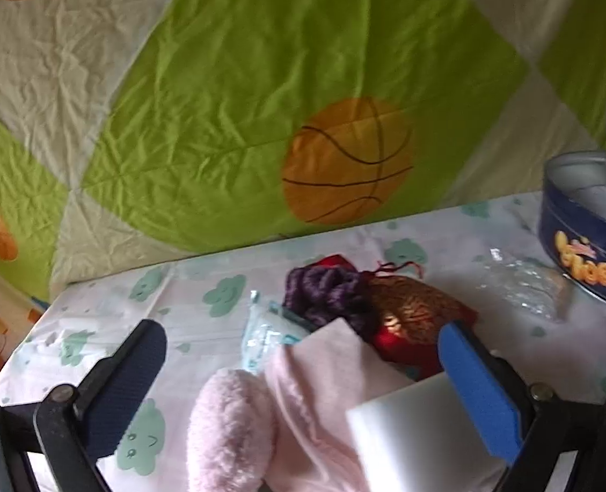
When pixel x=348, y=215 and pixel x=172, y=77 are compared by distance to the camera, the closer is pixel x=172, y=77.
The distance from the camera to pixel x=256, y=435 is 5.0 inches.
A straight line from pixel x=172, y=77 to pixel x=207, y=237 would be 7.4 inches long.
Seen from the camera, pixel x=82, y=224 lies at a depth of 13.7 inches.
